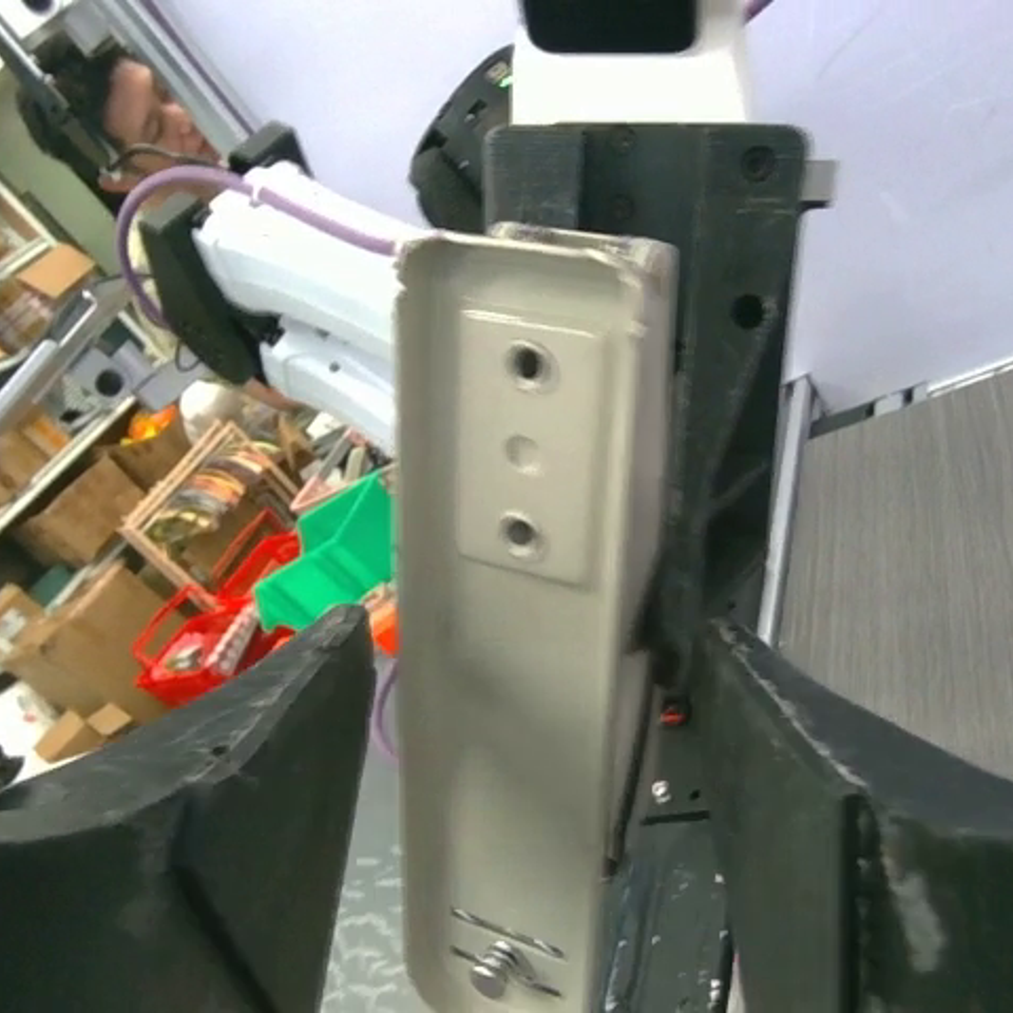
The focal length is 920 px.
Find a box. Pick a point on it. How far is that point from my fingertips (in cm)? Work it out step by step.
Where the fingertips would meet: pixel (529, 628), depth ≈ 14.9 cm
Box: pixel (64, 537), depth ≈ 342.5 cm
Ahead = object depth − fingertip depth = 342.5 − 14.9 = 327.6 cm
Right of the fingertips ≈ -182.1 cm
Down from the fingertips ≈ 5.5 cm
Distance = √(ahead² + right² + down²) = √(327.6² + (-182.1)² + 5.5²) = 374.8 cm
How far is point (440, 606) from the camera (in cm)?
13.1
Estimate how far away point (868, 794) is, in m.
0.07
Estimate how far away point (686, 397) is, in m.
0.19
